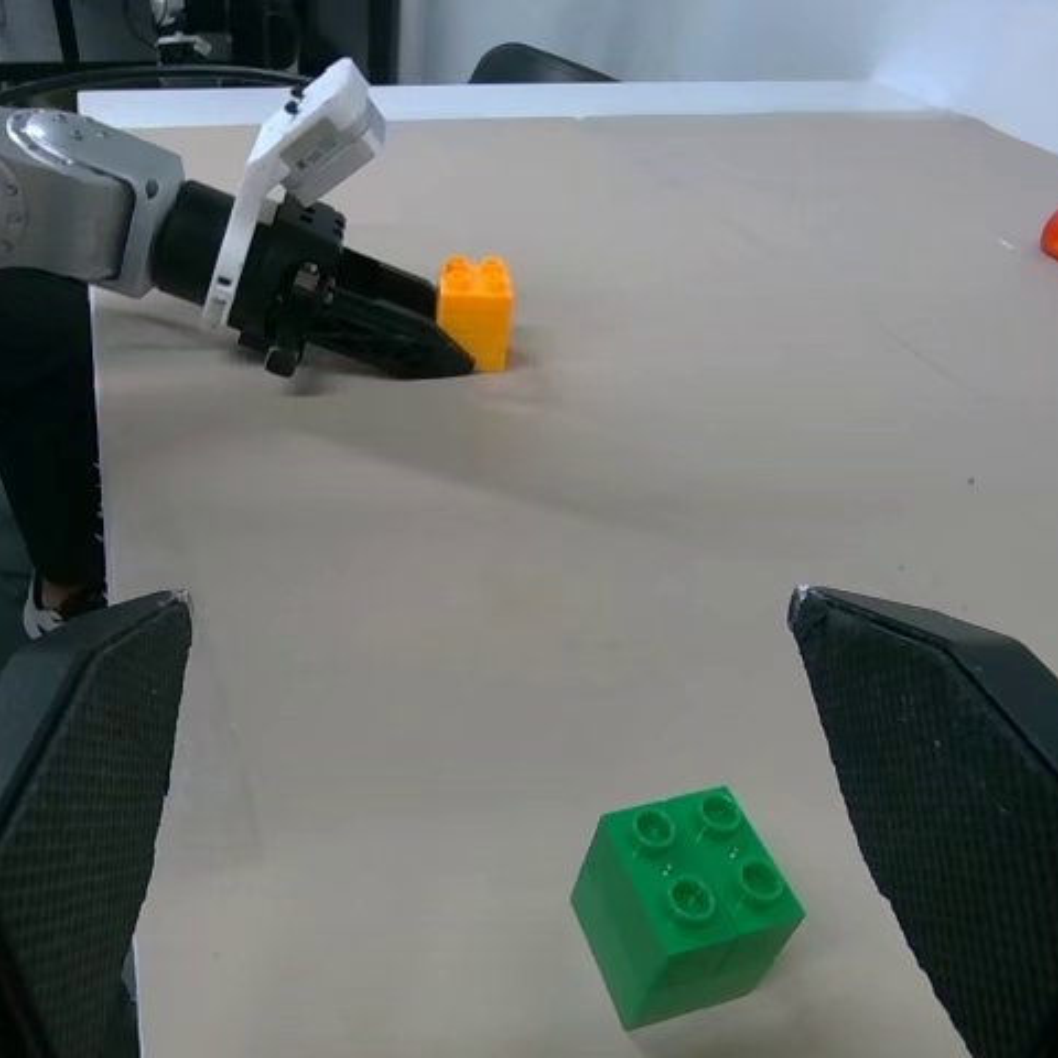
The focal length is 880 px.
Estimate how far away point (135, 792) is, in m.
0.08
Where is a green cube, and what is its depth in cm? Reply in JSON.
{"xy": [682, 902], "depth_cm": 17.0}
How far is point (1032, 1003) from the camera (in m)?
0.06
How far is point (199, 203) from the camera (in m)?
0.35
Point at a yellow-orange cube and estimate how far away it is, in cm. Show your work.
Pixel: (477, 292)
Endpoints: (472, 357), (478, 264)
Apparent size = √((478 - 472)² + (357 - 264)²) = 93 px
Physical size ≈ 4.1 cm
Distance = focal length × physical size / apparent size = 880 × 4.1 / 93 = 38.8 cm
